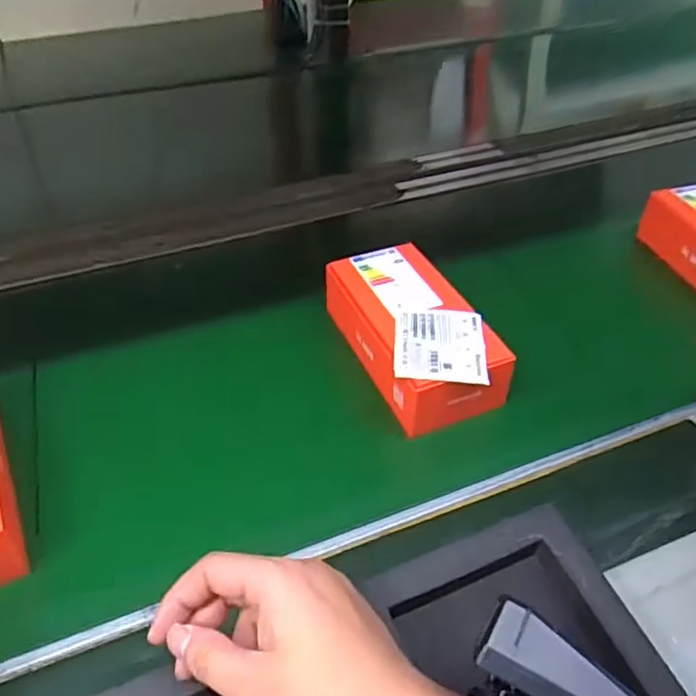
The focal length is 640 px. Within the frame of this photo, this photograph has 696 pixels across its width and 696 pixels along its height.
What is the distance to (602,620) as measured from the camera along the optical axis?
0.35 meters

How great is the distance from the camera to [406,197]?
850mm

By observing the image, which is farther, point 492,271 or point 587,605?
point 492,271

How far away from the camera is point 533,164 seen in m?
0.88

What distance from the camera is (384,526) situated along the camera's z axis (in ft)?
1.53

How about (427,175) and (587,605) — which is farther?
(427,175)

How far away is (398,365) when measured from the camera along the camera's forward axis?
506 mm

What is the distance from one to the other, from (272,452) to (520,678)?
1.105 ft

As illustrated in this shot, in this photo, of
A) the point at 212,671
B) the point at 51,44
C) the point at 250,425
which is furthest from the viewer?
the point at 51,44

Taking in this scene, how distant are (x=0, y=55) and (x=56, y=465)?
116.9 cm

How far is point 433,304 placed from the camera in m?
0.57

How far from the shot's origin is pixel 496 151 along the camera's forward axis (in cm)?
95.3

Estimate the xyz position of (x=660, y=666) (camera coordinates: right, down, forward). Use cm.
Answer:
(16.2, 16.5, 33.2)

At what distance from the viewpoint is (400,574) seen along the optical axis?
36.7 centimetres

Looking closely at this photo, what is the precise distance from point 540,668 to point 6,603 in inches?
14.18

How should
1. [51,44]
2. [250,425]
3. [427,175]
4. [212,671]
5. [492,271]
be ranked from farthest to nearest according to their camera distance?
[51,44] > [427,175] > [492,271] > [250,425] > [212,671]

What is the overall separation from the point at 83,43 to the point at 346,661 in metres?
1.43

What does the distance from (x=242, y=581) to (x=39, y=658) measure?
0.19 meters

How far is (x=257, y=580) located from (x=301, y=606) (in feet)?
0.08

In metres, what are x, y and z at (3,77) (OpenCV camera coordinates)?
(-0.713, -0.560, 1.322)

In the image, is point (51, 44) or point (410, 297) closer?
point (410, 297)

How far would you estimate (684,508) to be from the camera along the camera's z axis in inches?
19.12

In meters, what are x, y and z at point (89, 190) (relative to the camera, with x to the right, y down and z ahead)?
(-0.597, -0.363, 1.472)
